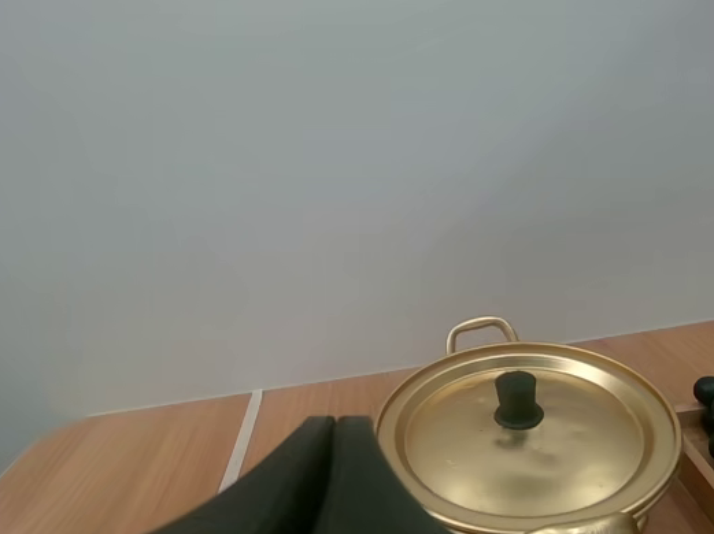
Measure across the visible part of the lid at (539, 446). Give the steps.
Physical span ≈ 16.8 cm
Edge pixels: (393, 393), (663, 491)
Span in pixels = √((663 − 393)² + (491 − 393)²) = 287 px
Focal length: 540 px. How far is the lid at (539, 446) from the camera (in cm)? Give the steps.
Distance from the camera = focal length × physical span / span in pixels = 540 × 16.8 / 287 = 31.6 cm
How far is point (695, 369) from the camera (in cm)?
45.1
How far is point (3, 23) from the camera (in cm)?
38.0
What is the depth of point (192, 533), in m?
0.07
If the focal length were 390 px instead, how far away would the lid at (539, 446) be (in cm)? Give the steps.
Distance from the camera = focal length × physical span / span in pixels = 390 × 16.8 / 287 = 22.8 cm
